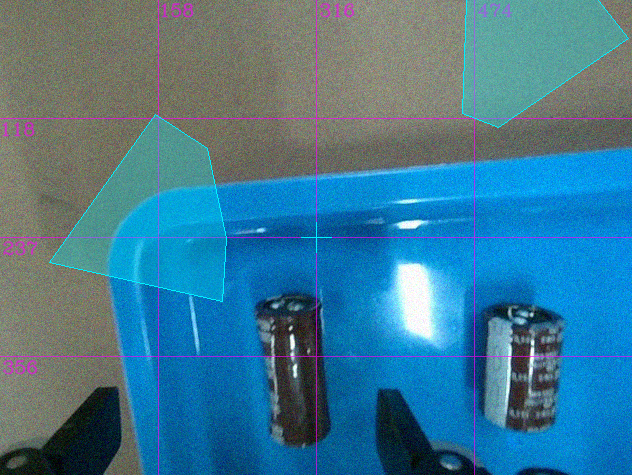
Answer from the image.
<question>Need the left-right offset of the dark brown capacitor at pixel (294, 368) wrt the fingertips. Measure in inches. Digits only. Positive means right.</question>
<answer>0.7</answer>
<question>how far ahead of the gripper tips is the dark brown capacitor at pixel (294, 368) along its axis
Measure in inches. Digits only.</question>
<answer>0.7</answer>
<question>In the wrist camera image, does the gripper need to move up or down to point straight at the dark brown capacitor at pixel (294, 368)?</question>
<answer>up</answer>
